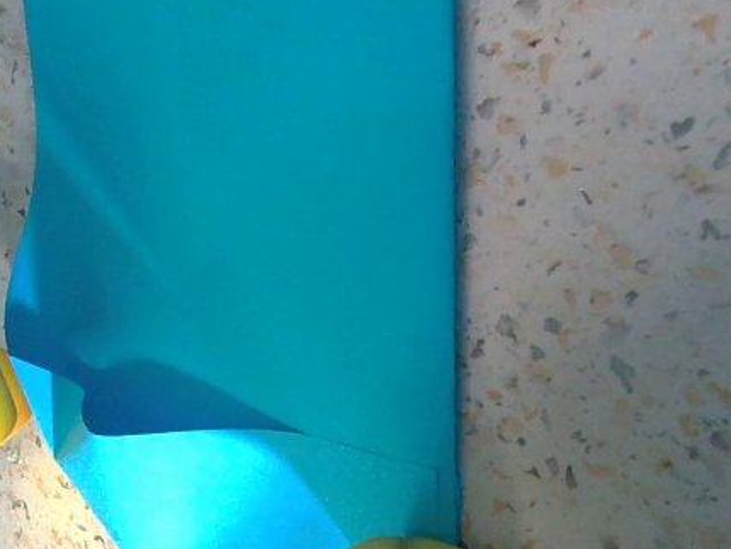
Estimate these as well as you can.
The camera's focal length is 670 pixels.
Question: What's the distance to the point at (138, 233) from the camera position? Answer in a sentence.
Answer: The point at (138, 233) lies at roughly 122 millimeters from the camera.

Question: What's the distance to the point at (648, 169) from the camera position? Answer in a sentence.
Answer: The point at (648, 169) lies at roughly 73 millimeters from the camera.

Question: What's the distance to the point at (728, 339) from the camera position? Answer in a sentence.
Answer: The point at (728, 339) lies at roughly 69 millimeters from the camera.

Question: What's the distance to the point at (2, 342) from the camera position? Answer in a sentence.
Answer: The point at (2, 342) lies at roughly 154 millimeters from the camera.

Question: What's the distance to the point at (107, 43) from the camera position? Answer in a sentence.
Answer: The point at (107, 43) lies at roughly 125 millimeters from the camera.

